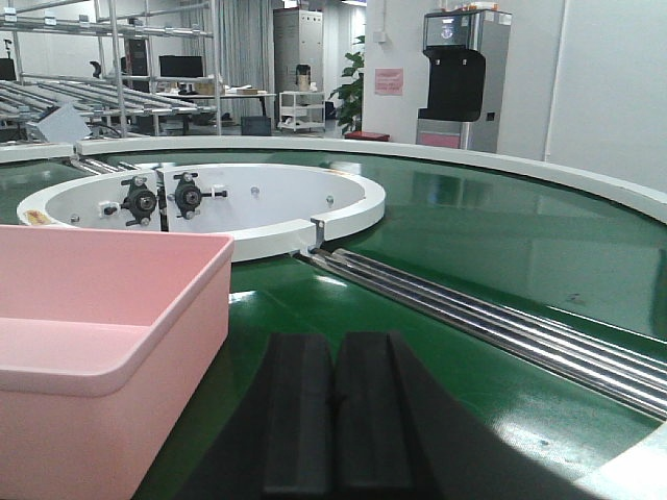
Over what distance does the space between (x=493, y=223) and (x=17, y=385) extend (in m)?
0.777

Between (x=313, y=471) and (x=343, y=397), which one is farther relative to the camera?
(x=343, y=397)

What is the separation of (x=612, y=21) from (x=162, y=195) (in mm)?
2731

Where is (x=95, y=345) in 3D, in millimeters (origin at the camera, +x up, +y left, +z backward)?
(-106, 222, -491)

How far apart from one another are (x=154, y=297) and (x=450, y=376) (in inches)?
11.70

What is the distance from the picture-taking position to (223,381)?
1.465ft

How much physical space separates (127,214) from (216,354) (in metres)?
0.657

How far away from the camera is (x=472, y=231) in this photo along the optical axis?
2.804 feet

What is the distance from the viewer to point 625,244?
794mm

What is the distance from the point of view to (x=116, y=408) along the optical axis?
0.286 meters

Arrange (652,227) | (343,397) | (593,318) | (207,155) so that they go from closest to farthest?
(343,397) < (593,318) < (652,227) < (207,155)

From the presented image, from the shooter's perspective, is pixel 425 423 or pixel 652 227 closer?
pixel 425 423

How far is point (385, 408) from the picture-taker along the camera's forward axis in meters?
0.090

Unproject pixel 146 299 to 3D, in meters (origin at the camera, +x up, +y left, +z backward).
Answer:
(-0.068, 0.186, -0.524)

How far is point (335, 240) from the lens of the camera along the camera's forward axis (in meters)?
0.809

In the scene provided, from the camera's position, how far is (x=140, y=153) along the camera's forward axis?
149.1 cm

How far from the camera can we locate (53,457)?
0.956ft

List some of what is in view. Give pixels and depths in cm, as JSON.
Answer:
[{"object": "bin", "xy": [95, 333], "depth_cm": 51.0}]
